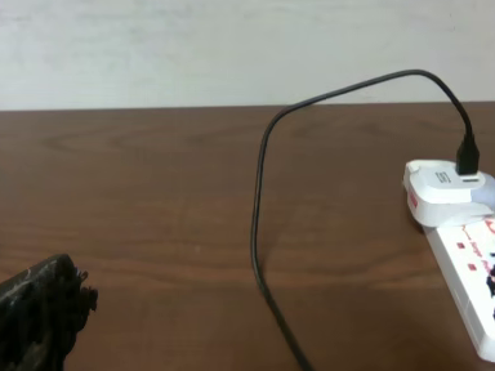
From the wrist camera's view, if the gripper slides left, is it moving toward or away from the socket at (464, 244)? away from
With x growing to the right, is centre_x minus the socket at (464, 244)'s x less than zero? yes
